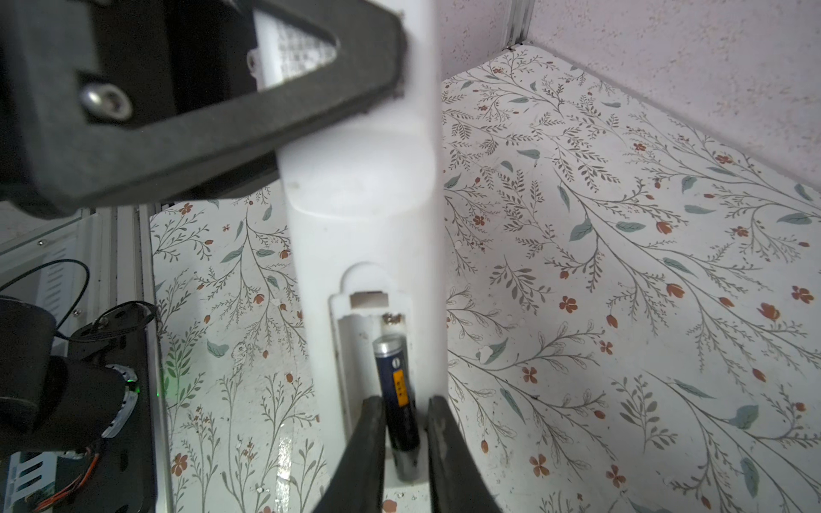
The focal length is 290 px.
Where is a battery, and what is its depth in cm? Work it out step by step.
Location: (389, 346)
Endpoints: (388, 334), (409, 480)
Span in pixels = √((409 − 388)² + (480 − 334)²) = 148 px
Actual span ≈ 4.7 cm
Distance from the camera = focal length × actual span ÷ span in pixels = 290 × 4.7 ÷ 148 = 9.2 cm
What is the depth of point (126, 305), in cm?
31.4
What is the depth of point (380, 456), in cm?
7.3
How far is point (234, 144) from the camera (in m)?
0.07
